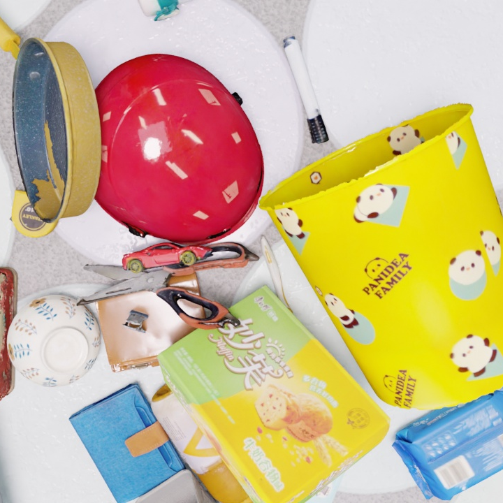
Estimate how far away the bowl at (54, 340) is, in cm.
76.8
